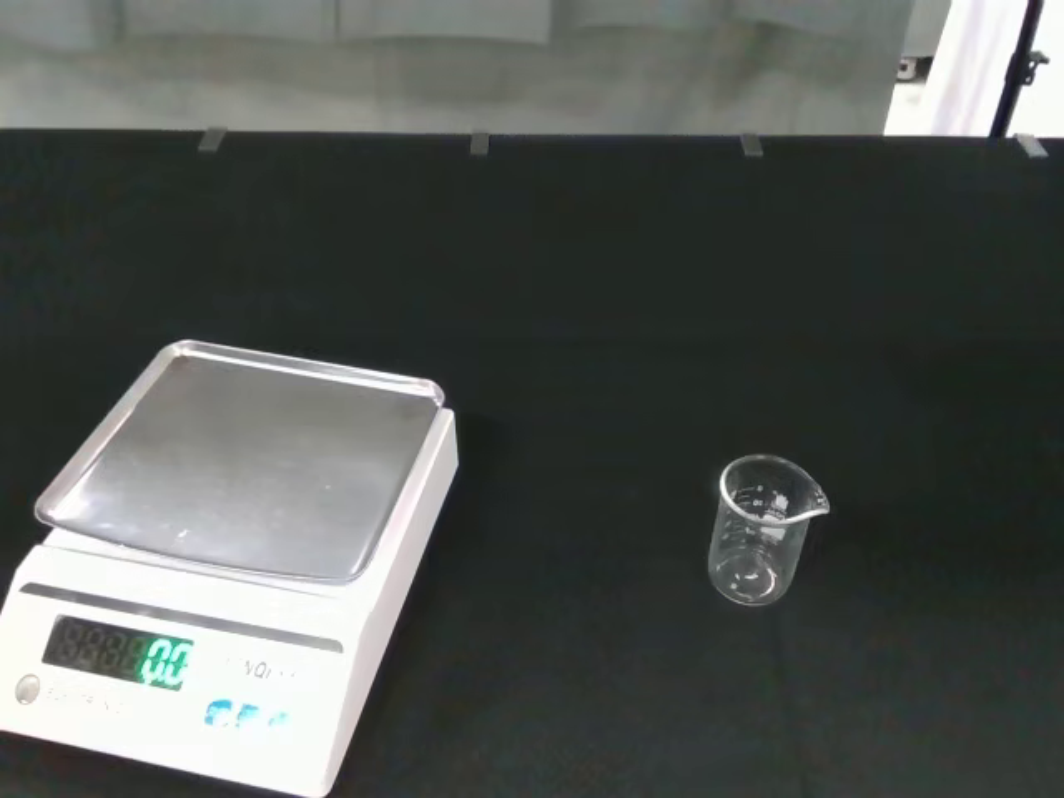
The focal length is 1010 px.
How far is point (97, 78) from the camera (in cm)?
108.9
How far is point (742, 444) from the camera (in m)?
0.70
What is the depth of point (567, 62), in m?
1.11
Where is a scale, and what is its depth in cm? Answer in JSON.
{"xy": [197, 619], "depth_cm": 51.6}
